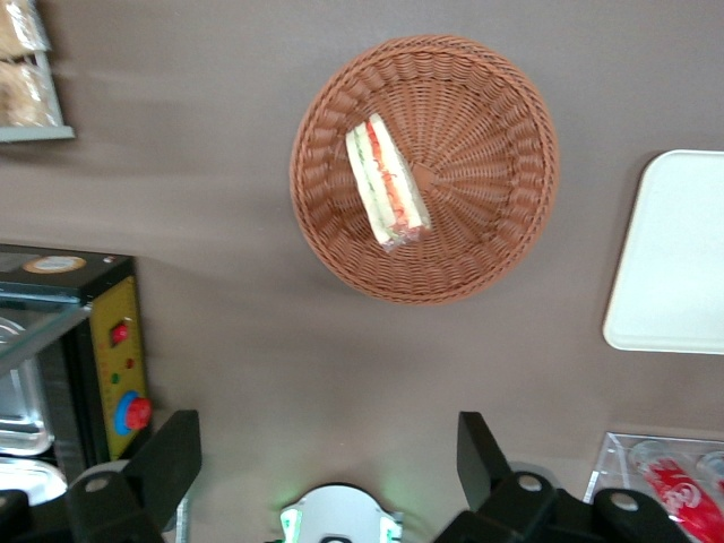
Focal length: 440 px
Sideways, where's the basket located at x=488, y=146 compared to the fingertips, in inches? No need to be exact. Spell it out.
right six inches

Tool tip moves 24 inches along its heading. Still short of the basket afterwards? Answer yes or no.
no

